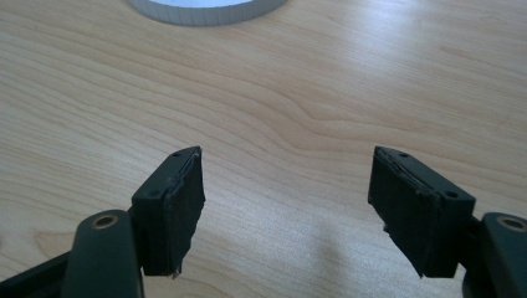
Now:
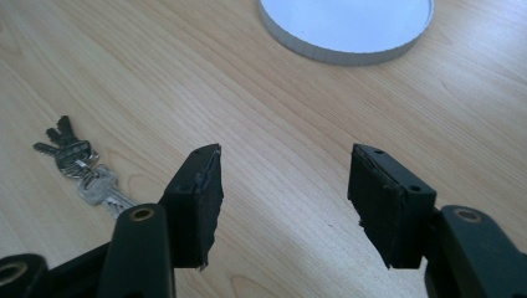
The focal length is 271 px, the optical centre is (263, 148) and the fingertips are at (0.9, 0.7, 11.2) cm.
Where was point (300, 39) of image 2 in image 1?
[172, 5]
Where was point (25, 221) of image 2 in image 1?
out of view
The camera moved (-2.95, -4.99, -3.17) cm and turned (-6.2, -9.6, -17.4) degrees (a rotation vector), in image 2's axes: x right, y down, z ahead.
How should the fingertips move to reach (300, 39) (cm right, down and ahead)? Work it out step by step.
Match in image 1: (172, 5)
Lens distortion: small
With the camera's turn undone = (172, 5) rotated by (6.2, 9.6, 17.4) degrees = (268, -45)
Disparity in y = -45 − 39 = -84 px
Pixels from centre = -45 − 148 = -193 px
Depth = (focal length × move down − pixels from centre × move ahead) ÷ disparity = (271 × (-4.99) − (-193) × (-3.17)) ÷ (-84) = (-1352.29 − 611.81) ÷ (-84) = -1964.1 ÷ (-84) = 23.4 cm
Right of the camera = (x − centre x) × depth ÷ focal length = (300 − 263) × 23.4 ÷ 271 = 3.2 cm
Down from the camera = (y − centre y) × depth ÷ focal length = (39 − 148) × 23.4 ÷ 271 = -9.4 cm
Offset = (right, down, depth) − fingertips = (3.2, -9.4, 23.4) − (0.9, 0.7, 11.2) = (2.3, -10.1, 12.2) cm
If I closed now, would that point be between the fingertips? no
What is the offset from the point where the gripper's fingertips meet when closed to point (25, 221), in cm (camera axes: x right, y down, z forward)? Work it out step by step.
Match in image 1: out of view, so can't triangulate
Estimated depth ≈ 17.9 cm
Right of the camera = (x − centre x) × depth ÷ focal length = (25 − 263) × 17.9 ÷ 271 = -15.7 cm
Down from the camera = (y − centre y) × depth ÷ focal length = (221 − 148) × 17.9 ÷ 271 = 4.8 cm
Offset = (right, down, depth) − fingertips = (-15.7, 4.8, 17.9) − (0.9, 0.7, 11.2) = (-16.6, 4.1, 6.7) cm
If I closed now, would that point be between the fingertips? no
